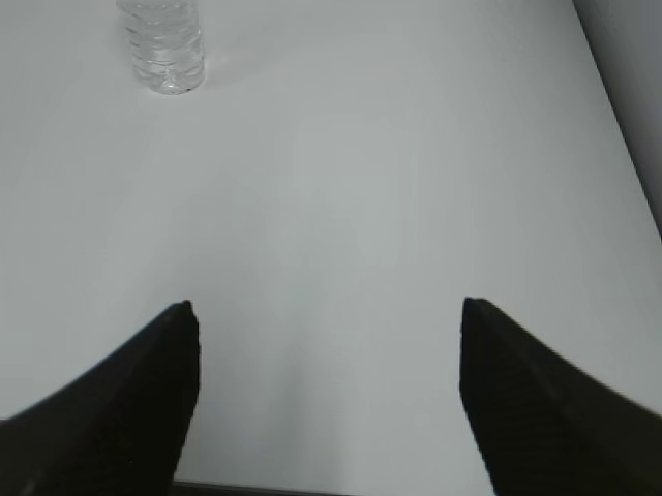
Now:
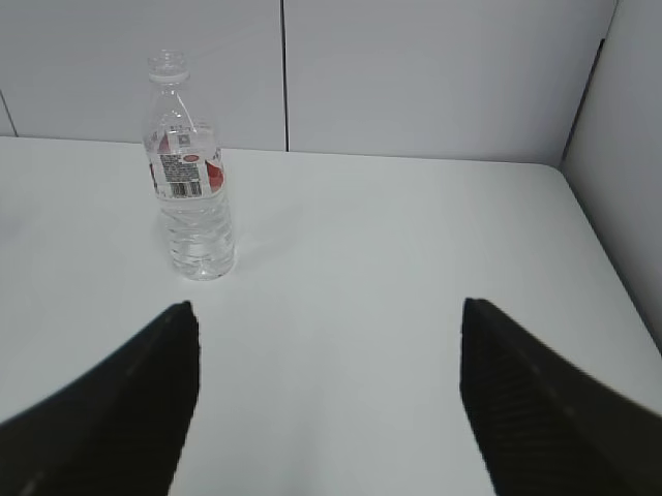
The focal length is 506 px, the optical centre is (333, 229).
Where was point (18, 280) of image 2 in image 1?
out of view
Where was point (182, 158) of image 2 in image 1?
out of view
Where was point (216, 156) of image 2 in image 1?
out of view
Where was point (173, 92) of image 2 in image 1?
out of view
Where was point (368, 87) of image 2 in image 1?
out of view
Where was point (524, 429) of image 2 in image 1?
on the gripper
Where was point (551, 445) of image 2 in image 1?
on the gripper
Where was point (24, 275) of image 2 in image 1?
out of view
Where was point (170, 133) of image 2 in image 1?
out of view
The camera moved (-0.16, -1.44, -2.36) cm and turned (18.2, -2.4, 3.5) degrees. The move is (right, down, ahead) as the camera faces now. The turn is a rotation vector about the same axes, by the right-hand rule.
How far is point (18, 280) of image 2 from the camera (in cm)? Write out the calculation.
Same point in image 1: out of view, so can't triangulate
Depth ≈ 49.0 cm
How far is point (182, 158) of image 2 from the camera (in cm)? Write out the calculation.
Same point in image 1: out of view, so can't triangulate
Depth ≈ 43.7 cm
